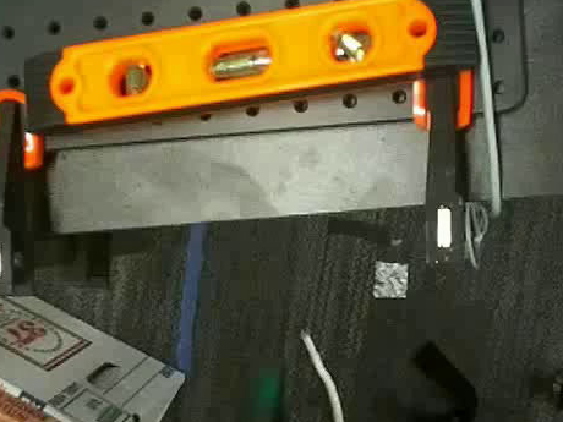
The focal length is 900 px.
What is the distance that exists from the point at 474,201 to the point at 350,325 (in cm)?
92.8

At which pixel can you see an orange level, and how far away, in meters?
(241,64), 0.461 meters

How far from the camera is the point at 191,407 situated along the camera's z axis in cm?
142.1

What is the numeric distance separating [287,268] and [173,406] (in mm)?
290

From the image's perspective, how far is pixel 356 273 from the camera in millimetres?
1361

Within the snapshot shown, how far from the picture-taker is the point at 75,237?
0.561 metres

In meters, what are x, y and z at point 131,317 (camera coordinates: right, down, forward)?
(-0.234, 0.169, 1.426)

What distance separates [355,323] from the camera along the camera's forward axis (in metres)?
1.367

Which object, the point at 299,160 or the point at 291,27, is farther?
the point at 299,160

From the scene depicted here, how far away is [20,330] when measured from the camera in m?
1.253

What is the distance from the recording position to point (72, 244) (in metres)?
0.557

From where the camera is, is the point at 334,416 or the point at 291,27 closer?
the point at 291,27

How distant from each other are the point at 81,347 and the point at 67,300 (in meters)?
0.176

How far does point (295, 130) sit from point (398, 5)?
0.290 ft

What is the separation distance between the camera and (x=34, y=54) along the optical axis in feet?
1.651

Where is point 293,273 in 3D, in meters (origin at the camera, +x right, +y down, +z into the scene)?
(0.019, 0.097, 1.377)

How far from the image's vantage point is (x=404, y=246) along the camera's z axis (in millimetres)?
1345

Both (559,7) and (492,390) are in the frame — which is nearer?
(559,7)
